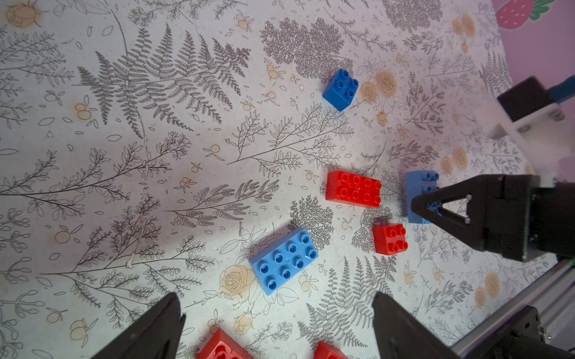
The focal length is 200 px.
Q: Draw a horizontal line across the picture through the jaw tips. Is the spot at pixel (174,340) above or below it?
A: below
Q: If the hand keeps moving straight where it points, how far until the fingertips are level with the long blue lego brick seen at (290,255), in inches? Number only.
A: 3.4
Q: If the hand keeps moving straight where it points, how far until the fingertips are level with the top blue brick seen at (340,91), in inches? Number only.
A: 8.0
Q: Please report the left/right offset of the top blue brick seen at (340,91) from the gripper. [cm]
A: right 7.3
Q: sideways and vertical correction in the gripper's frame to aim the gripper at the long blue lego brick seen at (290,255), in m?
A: right 0.011, then down 0.058
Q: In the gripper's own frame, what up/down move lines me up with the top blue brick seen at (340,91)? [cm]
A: up 7.4
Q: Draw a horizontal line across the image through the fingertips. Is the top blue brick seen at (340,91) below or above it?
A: above
